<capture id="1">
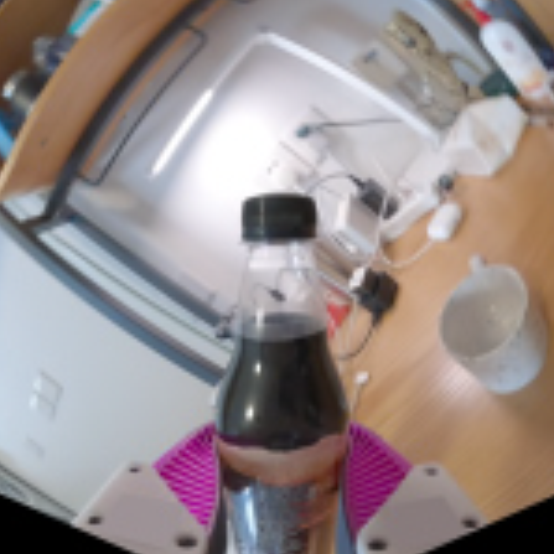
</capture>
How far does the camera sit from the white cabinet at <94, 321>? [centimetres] It's roughly 63.9 centimeters from the lens.
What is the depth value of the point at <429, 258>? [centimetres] It's 41.0 centimeters away.
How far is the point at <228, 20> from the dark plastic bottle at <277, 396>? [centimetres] roughly 65.4 centimeters
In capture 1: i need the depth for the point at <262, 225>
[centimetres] 9.5 centimeters, roughly.
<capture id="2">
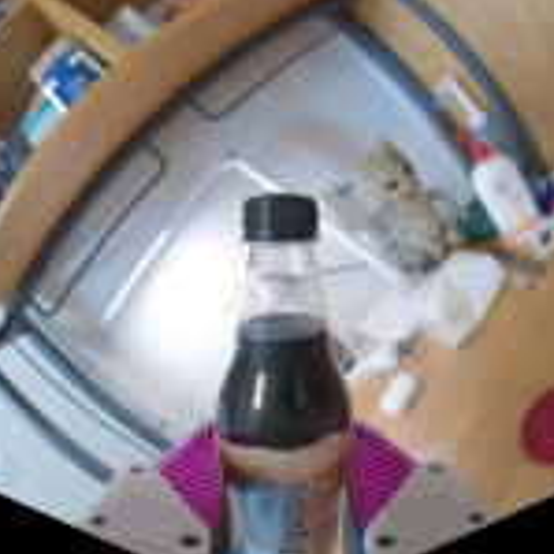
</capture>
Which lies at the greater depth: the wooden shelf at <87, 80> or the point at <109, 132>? That's the point at <109, 132>.
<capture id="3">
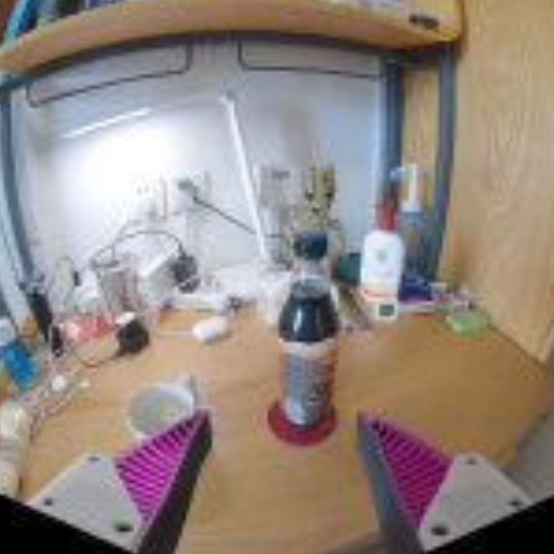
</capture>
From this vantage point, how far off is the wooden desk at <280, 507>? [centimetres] Around 27.6 centimeters.
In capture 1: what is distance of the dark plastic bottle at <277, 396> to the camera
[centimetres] It's 9.4 centimeters away.
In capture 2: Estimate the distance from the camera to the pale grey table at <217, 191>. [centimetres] 54.0 centimeters or so.
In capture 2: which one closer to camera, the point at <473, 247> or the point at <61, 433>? Closer: the point at <61, 433>
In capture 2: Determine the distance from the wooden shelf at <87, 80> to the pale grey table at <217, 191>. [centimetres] I get 30.4 centimeters.
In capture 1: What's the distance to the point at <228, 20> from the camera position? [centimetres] 46.7 centimeters from the camera.
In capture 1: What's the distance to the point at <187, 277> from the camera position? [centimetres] 63.3 centimeters.
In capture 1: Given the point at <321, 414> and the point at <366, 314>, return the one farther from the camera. The point at <366, 314> is the more distant one.
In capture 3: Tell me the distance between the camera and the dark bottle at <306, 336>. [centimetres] Its depth is about 30.1 centimeters.
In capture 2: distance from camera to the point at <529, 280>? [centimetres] Roughly 34.5 centimeters from the viewpoint.
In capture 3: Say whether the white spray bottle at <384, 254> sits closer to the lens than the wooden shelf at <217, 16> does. No.
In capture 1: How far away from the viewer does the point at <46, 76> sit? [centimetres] Roughly 30.3 centimeters from the viewpoint.
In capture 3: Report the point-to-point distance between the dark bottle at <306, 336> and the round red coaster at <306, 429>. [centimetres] Roughly 14.7 centimeters.
